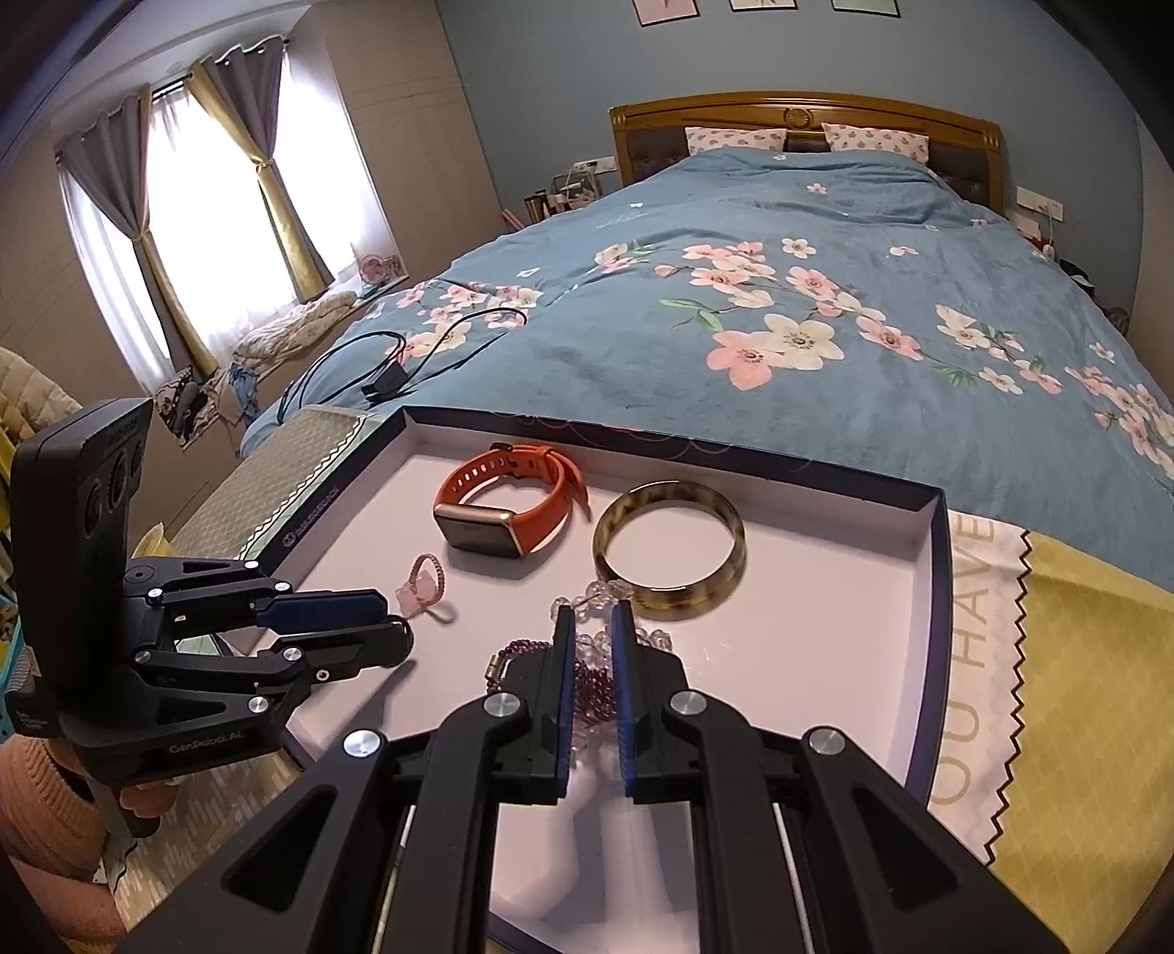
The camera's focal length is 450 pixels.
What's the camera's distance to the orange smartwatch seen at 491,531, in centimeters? 18.9 cm.
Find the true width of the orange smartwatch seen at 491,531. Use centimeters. 6.9 cm.
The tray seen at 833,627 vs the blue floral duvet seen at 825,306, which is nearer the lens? The tray.
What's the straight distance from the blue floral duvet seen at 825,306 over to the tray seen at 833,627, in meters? 0.456 m.
